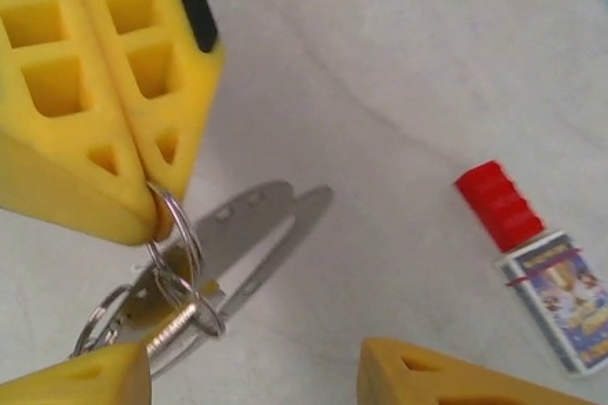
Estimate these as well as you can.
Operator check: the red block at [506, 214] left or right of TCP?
Right
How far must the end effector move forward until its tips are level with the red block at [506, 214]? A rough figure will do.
~27 centimetres
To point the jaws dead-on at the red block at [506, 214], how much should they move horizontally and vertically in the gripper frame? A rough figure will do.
19 centimetres to the right / 13 centimetres down
